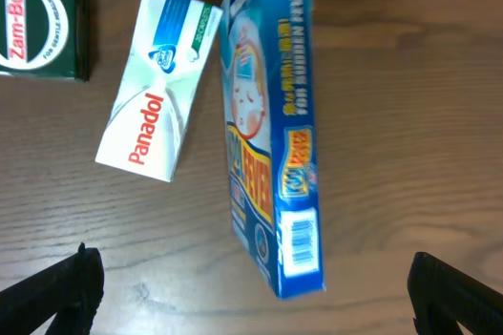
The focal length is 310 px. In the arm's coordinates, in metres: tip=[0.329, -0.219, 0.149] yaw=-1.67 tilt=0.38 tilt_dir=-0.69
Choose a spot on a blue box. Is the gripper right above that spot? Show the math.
Blue box: at (264, 25)
Where the gripper would land: (212, 184)
Gap right in the image ≈ 0.016 m
Gap up in the image ≈ 0.091 m
Image right, in the arm's axes = (cos(yaw), sin(yaw)) = (cos(-1.67), sin(-1.67)) = (-0.099, -0.995)
Image up, in the arm's axes = (-sin(yaw), cos(yaw)) = (0.995, -0.099)
Move = gap right × image right + gap up × image up = 0.016 × (-0.099, -0.995) + 0.091 × (0.995, -0.099) = (0.089, -0.025) m
Goal = tip + move = (0.329, -0.219) + (0.089, -0.025) = (0.418, -0.244) m
Length of the move = √(0.089² + (-0.025)²) = 0.092 m
Lined up (within 0.02 m)? 0.092 ≥ 0.02, so no
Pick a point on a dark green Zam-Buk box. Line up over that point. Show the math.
Dark green Zam-Buk box: at (23, 26)
Where the gripper would land: (212, 184)
Gap right in the image ≈ -0.115 m
Gap up in the image ≈ 0.106 m
Image right, in the arm's axes = (cos(yaw), sin(yaw)) = (cos(-1.67), sin(-1.67)) = (-0.099, -0.995)
Image up, in the arm's axes = (-sin(yaw), cos(yaw)) = (0.995, -0.099)
Move = gap right × image right + gap up × image up = -0.115 × (-0.099, -0.995) + 0.106 × (0.995, -0.099) = (0.117, 0.104) m
Goal = tip + move = (0.329, -0.219) + (0.117, 0.104) = (0.446, -0.115) m
Length of the move = √(0.117² + 0.104²) = 0.157 m
Lined up before the move (within 0.02 m)? 0.157 ≥ 0.02, so no
